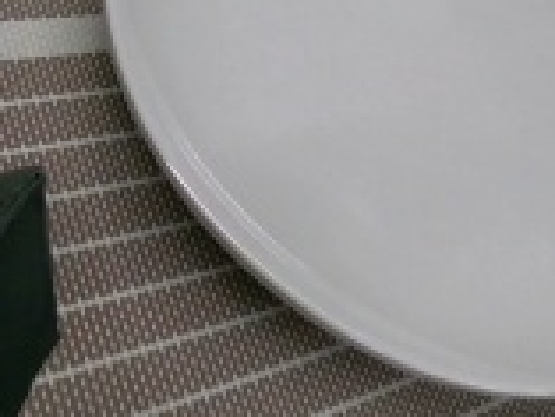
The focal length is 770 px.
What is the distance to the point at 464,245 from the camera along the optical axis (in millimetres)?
201

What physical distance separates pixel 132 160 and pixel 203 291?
0.117 feet

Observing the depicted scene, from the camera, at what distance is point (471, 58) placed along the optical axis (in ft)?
0.78

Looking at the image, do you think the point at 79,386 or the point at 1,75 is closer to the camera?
the point at 79,386

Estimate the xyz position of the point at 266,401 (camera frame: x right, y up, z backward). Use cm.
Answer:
(-0.2, -4.2, -16.9)

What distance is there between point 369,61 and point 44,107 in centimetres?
9.3

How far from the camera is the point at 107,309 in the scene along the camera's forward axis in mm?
165

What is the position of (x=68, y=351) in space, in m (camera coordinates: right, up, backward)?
(-0.042, -0.029, -0.158)

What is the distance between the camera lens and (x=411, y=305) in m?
0.18

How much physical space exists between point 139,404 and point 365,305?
0.05m

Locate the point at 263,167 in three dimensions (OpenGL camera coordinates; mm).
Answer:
(-3, 10, -185)

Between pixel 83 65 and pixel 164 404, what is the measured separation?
84 mm

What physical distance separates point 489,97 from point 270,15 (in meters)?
0.07

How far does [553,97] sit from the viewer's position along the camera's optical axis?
0.801 feet

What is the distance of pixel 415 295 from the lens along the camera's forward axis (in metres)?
0.18

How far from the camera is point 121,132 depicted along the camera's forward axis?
0.18 m

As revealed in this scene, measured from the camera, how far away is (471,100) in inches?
9.03

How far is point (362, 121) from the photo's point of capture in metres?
0.21

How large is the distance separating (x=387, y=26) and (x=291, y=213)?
0.264 feet
